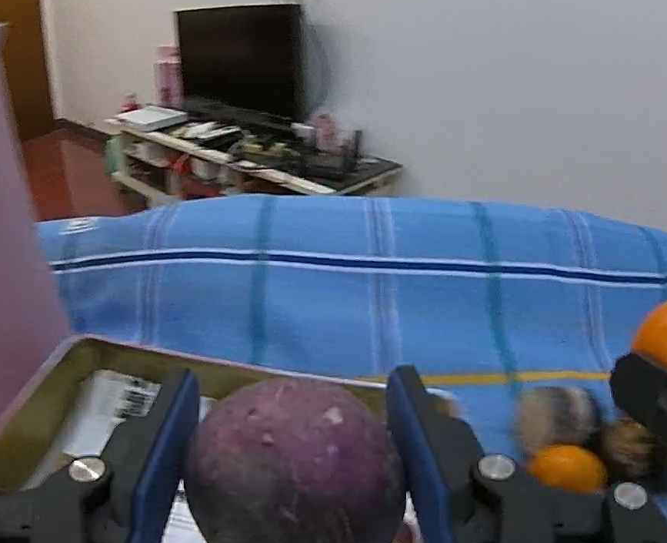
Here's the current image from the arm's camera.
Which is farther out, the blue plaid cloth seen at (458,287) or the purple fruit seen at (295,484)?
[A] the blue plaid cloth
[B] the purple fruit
[A] the blue plaid cloth
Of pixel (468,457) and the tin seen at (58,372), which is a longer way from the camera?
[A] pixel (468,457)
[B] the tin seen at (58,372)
[B] the tin seen at (58,372)
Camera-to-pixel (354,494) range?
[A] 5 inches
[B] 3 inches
[B] 3 inches
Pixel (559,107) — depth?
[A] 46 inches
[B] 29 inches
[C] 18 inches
[A] 46 inches
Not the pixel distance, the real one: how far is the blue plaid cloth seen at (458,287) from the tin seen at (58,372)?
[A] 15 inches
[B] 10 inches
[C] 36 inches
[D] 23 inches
[B] 10 inches
